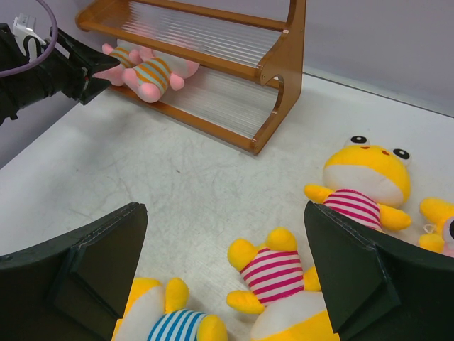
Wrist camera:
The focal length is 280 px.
How far am I from the pink-striped shirt at [273, 276], measured at the fingertips? Answer in centimetres. 23.8 centimetres
